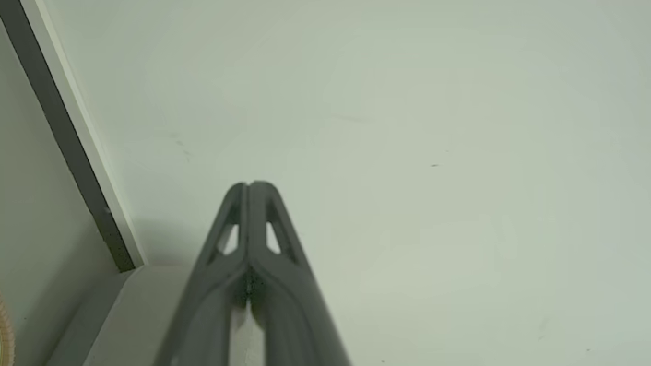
Is the surface at <242, 44> more than 20 cm from where the picture was taken? Reply YES or NO. Answer: YES
how far away is the surface at <395, 6> from the camera in this shot
Measure in centimeters. Round it. Answer: 50 cm
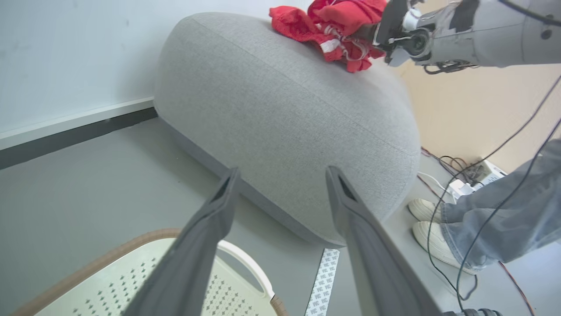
Is the clothing at pixel <337, 18> more than 50 cm from where the picture was taken? Reply YES or NO. Answer: NO
how far away is the surface at <266, 97> from the camera in this shot
Measure in centimeters. Round it. Answer: 37 cm
